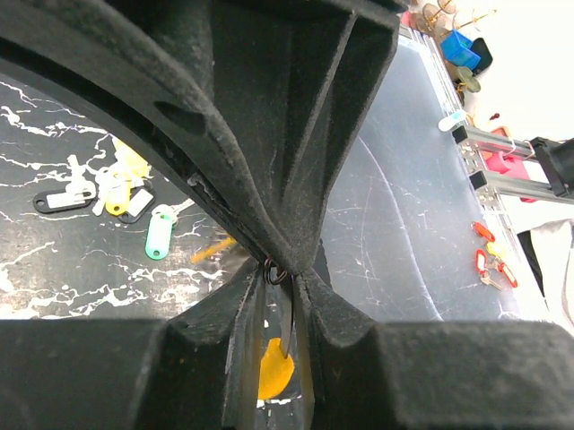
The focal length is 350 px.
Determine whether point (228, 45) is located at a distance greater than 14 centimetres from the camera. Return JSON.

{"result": false}

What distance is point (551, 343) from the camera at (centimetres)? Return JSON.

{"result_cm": 3.3}

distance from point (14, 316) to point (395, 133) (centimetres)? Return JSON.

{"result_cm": 59.6}

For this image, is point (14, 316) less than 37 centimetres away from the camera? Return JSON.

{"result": true}

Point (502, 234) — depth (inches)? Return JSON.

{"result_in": 26.1}

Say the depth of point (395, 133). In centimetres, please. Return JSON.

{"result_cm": 63.3}

